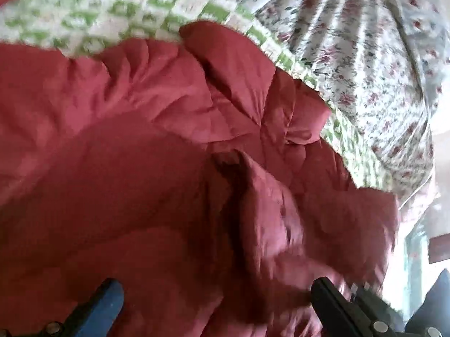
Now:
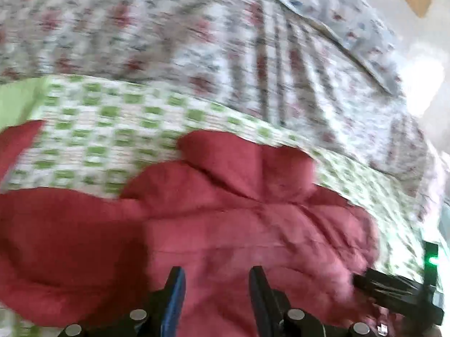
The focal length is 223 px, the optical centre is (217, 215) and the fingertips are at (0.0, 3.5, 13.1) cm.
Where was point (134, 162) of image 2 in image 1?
[122, 34]
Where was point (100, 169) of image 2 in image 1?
[79, 34]
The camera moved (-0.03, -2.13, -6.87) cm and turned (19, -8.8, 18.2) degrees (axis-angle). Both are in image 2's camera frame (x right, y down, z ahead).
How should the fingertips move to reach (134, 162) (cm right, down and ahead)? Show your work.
In image 1: (122, 34)
Lens distortion: too large to triangulate
Depth by eye: about 32.4 cm
Right of the camera: about -12.9 cm
Down from the camera: about -8.2 cm
Offset = (right, down, depth) - fingertips = (-12.9, -8.2, 32.4) - (0.0, 3.5, 13.1) = (-12.9, -11.7, 19.3) cm
Between the fingers? no
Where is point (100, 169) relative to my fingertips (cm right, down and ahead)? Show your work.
In image 1: (79, 34)
Lens distortion: too large to triangulate
Depth by eye: about 29.2 cm
Right of the camera: about -17.2 cm
Down from the camera: about -6.7 cm
Offset = (right, down, depth) - fingertips = (-17.2, -6.7, 29.2) - (0.0, 3.5, 13.1) = (-17.2, -10.2, 16.1) cm
Between the fingers? no
